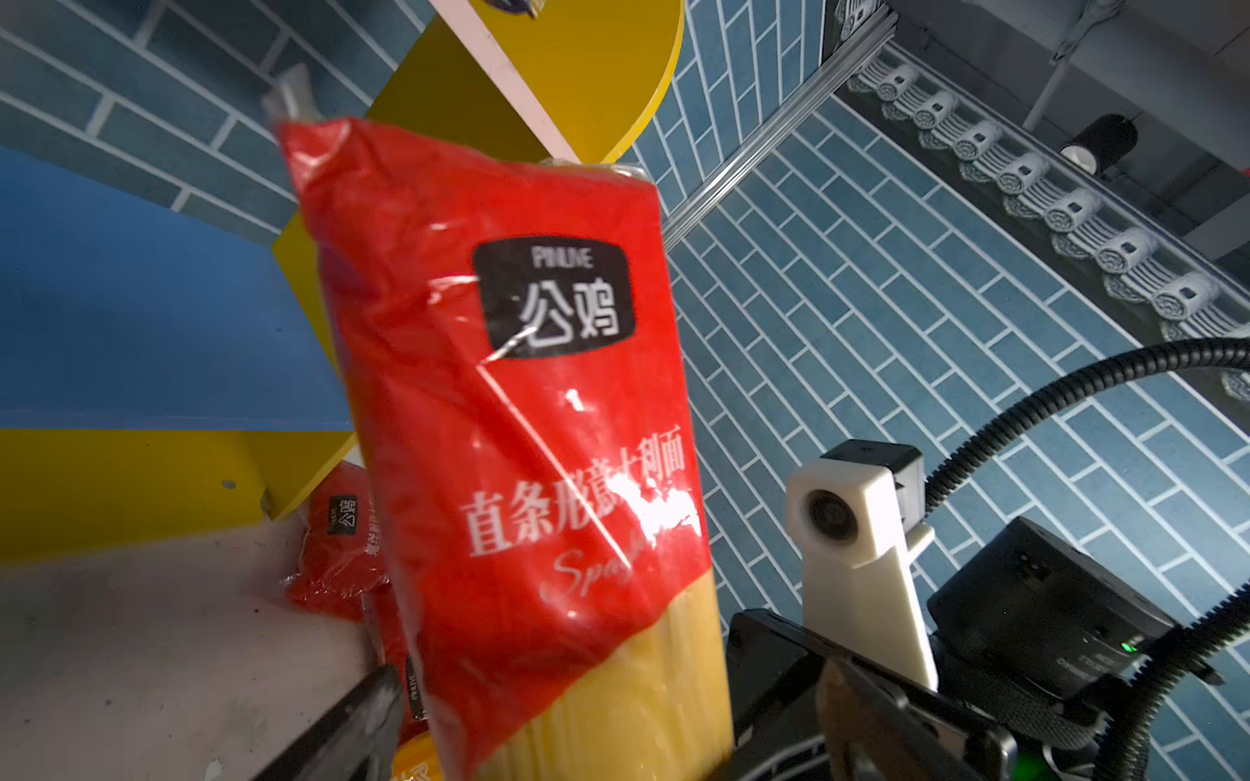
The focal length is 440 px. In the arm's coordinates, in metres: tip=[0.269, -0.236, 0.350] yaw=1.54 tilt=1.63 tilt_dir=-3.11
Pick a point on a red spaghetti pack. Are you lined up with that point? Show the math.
Red spaghetti pack: pixel (492, 269)
Spot straight below the gripper: (591, 690)
Gap right in the image ~ -0.072 m
Gap up in the image ~ 0.017 m
Image right, in the arm's axes = (cos(yaw), sin(yaw)) = (cos(1.54), sin(1.54)) = (0.031, 1.000)
Image up, in the arm's axes = (-sin(yaw), cos(yaw)) = (-1.000, 0.031)
Move = gap right * image right + gap up * image up = -0.072 * (0.031, 1.000) + 0.017 * (-1.000, 0.031) = (-0.019, -0.071) m
New position = tip + move = (0.269, -0.236) + (-0.019, -0.071) = (0.250, -0.307) m
Length of the move = sqrt((-0.019)**2 + (-0.071)**2) = 0.073 m
Lined up (within 0.02 m)? 0.073 >= 0.02, so no
